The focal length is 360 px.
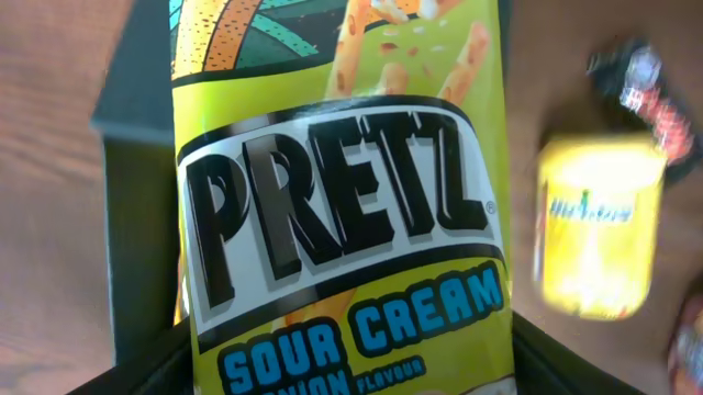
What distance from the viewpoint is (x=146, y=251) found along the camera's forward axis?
0.736 feet

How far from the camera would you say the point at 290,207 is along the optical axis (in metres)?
0.065

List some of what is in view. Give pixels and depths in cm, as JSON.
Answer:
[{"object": "dark wrapper", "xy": [648, 88], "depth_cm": 19.5}, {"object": "Pretz box", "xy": [341, 219], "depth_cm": 6.4}, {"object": "container", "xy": [132, 99], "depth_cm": 17.9}, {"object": "yellow packet", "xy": [599, 225], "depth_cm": 17.9}]

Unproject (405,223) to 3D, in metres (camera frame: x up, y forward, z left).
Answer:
(-0.005, 0.065, -0.011)

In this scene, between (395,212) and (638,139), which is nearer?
(395,212)

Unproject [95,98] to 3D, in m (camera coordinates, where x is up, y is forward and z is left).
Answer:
(0.073, 0.263, 0.189)

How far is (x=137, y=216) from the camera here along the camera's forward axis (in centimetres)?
21.4

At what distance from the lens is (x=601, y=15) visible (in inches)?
8.00

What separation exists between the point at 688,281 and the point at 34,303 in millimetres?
517

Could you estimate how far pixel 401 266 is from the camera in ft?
0.209

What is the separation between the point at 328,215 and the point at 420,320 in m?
0.025

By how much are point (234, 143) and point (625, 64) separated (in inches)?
8.83

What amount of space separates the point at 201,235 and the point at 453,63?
60 mm

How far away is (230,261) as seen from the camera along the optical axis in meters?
0.064

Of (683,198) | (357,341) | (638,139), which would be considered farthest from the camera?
(683,198)

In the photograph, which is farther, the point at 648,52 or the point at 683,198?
the point at 683,198

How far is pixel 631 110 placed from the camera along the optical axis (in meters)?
0.202

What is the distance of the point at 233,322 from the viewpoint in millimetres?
62
